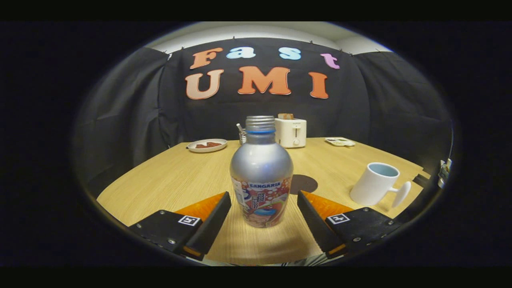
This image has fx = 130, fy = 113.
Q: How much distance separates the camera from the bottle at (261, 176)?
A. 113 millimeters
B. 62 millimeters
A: A
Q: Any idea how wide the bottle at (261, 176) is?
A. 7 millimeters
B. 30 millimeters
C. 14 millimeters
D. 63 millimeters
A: D
